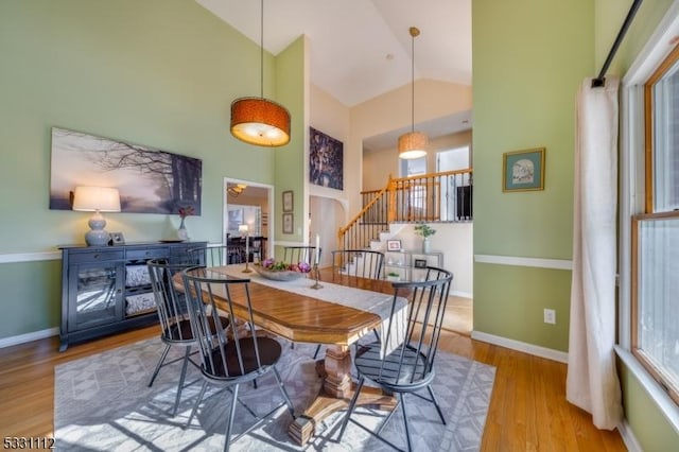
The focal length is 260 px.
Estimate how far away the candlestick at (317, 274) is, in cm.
194.9
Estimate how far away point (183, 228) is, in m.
3.537
